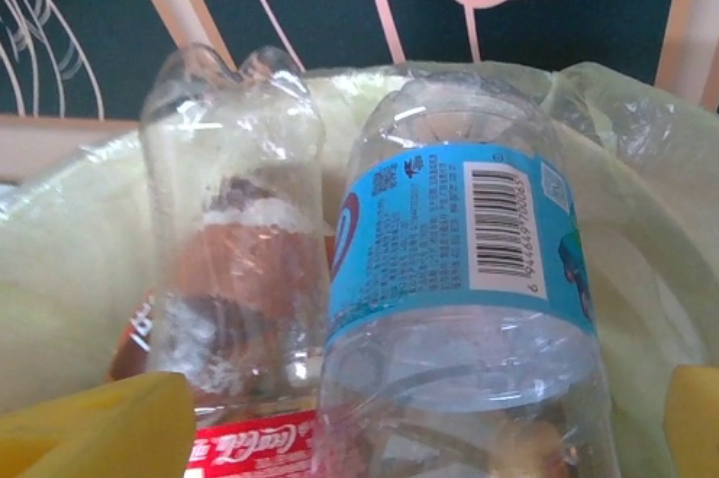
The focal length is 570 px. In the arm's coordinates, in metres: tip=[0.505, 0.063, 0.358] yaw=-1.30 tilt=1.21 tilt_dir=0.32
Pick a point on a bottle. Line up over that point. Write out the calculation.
Bottle: pixel (463, 417)
Going straight down, the gripper lands at: (447, 459)
Offset right in the picture: about 0.004 m
Offset up in the picture: about 0.007 m
Picture right, in the arm's axes = (cos(yaw), sin(yaw)) = (cos(-1.30), sin(-1.30)) = (0.267, -0.964)
Picture up, in the arm's axes = (-sin(yaw), cos(yaw)) = (0.964, 0.267)
Move = offset right * picture right + offset up * picture up = 0.004 * (0.267, -0.964) + 0.007 * (0.964, 0.267) = (0.008, -0.002) m
New position = tip + move = (0.505, 0.063) + (0.008, -0.002) = (0.513, 0.061) m
Length of the move = sqrt(0.008^2 + (-0.002)^2) = 0.008 m
Lined up to begin with (within 0.02 m)? 0.008 < 0.02, so yes
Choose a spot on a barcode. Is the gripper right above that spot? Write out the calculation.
Barcode: pixel (505, 248)
Going straight down, the gripper lands at: (447, 459)
Offset right in the picture: about 0.017 m
Offset up in the picture: about 0.043 m
Picture right, in the arm's axes = (cos(yaw), sin(yaw)) = (cos(-1.30), sin(-1.30)) = (0.267, -0.964)
Picture up, in the arm's axes = (-sin(yaw), cos(yaw)) = (0.964, 0.267)
Move = offset right * picture right + offset up * picture up = 0.017 * (0.267, -0.964) + 0.043 * (0.964, 0.267) = (0.046, -0.005) m
New position = tip + move = (0.505, 0.063) + (0.046, -0.005) = (0.551, 0.058) m
Length of the move = sqrt(0.046^2 + (-0.005)^2) = 0.046 m
Lined up (within 0.02 m)? 0.046 >= 0.02, so no
